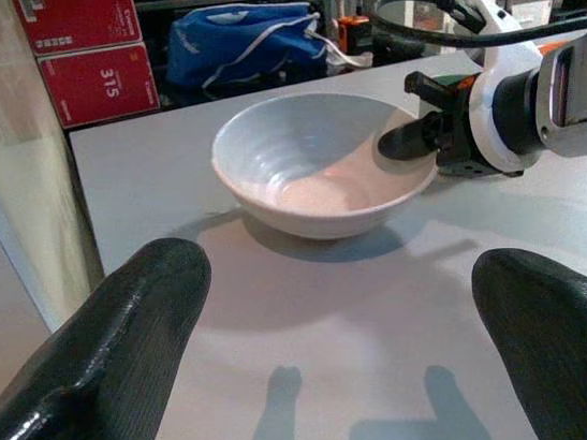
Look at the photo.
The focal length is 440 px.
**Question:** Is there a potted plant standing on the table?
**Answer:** No, there isn't one.

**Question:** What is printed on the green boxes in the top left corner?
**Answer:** The boxes there are red rather than green, and one of them shows the number 315.

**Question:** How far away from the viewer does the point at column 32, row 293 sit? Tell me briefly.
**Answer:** Around 7.2 inches.

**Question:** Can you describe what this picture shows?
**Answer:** A pale bowl is on a white table between two dark gripper fingers in the foreground and another robot arm at the right, with red boxes and a blue bag in the background.

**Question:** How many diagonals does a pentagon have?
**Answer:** A pentagon has five diagonals.

